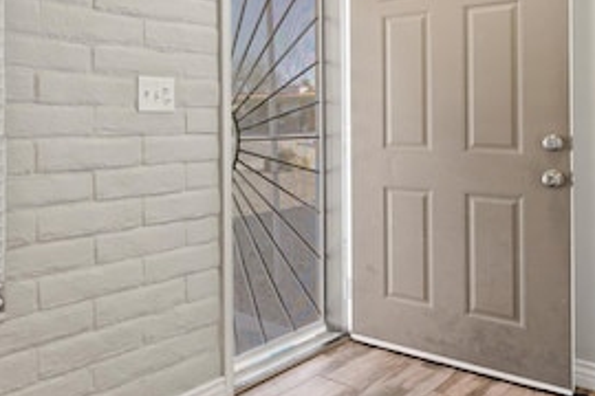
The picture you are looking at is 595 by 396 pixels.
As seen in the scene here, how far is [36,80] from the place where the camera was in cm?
157

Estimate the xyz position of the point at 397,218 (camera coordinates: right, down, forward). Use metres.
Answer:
(0.43, 0.08, 2.91)

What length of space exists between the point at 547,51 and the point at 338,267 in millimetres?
1368

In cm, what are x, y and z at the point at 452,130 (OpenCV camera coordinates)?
(64, -31, 274)

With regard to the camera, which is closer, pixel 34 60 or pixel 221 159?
pixel 34 60

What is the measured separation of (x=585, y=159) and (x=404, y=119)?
0.72 metres

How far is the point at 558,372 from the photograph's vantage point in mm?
2688

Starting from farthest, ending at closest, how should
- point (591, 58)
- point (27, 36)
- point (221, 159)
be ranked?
point (591, 58) > point (221, 159) > point (27, 36)

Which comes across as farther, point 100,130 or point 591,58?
point 591,58

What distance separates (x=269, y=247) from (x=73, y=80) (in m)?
1.47

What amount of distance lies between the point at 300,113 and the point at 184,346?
4.35 ft

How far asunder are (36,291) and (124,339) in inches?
15.5

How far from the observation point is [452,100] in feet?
8.94

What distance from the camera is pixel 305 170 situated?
3.05 meters

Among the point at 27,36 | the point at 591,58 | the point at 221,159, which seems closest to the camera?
the point at 27,36

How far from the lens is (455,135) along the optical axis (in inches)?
108

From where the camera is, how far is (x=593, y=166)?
8.99ft

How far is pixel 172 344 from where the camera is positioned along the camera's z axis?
6.99 ft

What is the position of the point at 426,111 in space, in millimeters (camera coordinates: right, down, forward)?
(546, -409, 2789)

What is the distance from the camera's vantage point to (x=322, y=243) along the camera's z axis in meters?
3.16

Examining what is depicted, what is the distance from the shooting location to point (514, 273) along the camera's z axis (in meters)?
2.71

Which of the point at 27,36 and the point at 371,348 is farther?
the point at 371,348

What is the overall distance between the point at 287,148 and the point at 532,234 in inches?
42.4
